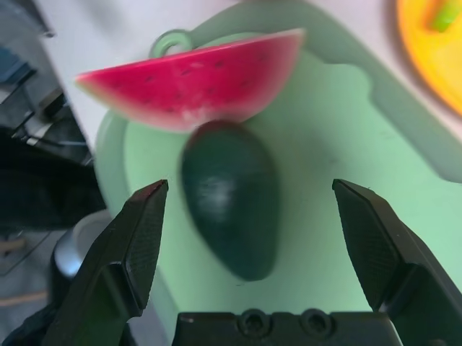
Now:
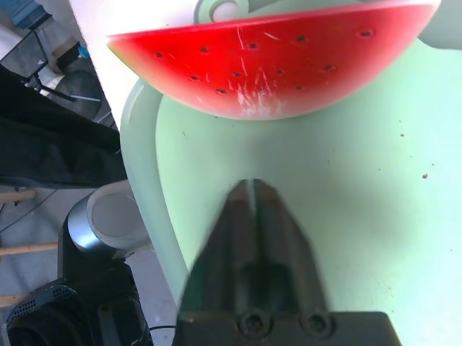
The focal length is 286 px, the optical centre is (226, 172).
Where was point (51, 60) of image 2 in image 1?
[38, 111]
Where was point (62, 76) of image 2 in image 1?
[50, 125]
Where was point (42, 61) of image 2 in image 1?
[29, 113]
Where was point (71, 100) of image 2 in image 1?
[59, 146]
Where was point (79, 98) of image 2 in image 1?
[67, 144]
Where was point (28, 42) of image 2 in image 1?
[16, 97]
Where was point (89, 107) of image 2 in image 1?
[77, 151]
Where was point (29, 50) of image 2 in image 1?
[16, 103]
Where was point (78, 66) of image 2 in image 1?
[64, 114]
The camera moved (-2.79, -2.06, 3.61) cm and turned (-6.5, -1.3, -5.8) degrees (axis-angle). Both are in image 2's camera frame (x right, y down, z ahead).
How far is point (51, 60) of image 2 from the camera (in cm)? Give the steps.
In image 1: (38, 111)
Lens distortion: small
Without the rotation = (38, 111) rotated by (6.5, 1.3, 5.8) degrees = (50, 58)
Shift in y = 58 - 60 = -2 px, too small to triangulate
Depth ≈ 115.1 cm
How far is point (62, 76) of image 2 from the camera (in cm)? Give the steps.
In image 1: (50, 125)
Lens distortion: small
Without the rotation = (50, 125) rotated by (6.5, 1.3, 5.8) degrees = (61, 74)
Shift in y = 74 - 76 = -2 px, too small to triangulate
Depth ≈ 121.7 cm
